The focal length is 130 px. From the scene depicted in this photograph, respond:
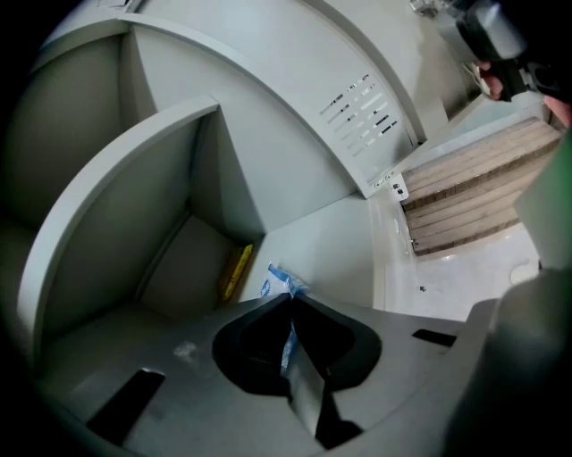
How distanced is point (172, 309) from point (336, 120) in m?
0.491

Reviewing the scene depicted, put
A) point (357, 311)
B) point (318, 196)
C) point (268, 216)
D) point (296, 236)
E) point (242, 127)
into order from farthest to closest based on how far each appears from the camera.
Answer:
point (268, 216)
point (296, 236)
point (318, 196)
point (242, 127)
point (357, 311)

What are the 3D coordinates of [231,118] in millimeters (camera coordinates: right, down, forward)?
(-66, -128, 124)

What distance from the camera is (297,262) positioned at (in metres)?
0.173

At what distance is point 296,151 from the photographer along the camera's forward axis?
5.64 inches

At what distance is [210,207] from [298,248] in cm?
24.3

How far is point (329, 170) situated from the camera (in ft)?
0.492

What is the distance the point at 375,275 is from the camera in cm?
9.2

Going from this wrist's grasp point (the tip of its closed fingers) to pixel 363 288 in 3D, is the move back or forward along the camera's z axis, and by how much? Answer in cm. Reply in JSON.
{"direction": "back", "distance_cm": 1.8}

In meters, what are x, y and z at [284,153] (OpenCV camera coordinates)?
(-0.005, -0.089, 0.149)

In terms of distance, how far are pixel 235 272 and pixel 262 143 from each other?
26.8cm

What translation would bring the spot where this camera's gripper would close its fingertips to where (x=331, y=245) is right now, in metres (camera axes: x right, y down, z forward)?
(0.039, -0.033, 0.036)

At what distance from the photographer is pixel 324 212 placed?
0.190m

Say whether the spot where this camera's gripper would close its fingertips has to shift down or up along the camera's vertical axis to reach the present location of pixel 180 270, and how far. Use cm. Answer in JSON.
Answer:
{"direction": "down", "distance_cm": 6.3}

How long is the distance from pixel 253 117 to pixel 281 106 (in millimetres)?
35

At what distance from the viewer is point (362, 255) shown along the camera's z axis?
0.110 m

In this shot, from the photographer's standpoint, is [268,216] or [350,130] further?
[268,216]

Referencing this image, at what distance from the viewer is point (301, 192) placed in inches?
7.49

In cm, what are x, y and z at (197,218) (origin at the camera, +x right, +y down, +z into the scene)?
(-28.0, -3.0, 36.6)

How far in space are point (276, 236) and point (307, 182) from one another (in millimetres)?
136

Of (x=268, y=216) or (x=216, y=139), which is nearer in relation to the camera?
(x=216, y=139)

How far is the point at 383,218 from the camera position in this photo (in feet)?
0.524

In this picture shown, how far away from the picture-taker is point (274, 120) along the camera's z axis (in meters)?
0.120

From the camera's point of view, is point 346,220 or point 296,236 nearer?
point 346,220

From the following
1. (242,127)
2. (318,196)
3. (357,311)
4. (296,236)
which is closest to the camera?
(357,311)

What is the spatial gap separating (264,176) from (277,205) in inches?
2.30

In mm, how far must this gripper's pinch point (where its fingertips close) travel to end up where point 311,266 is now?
45
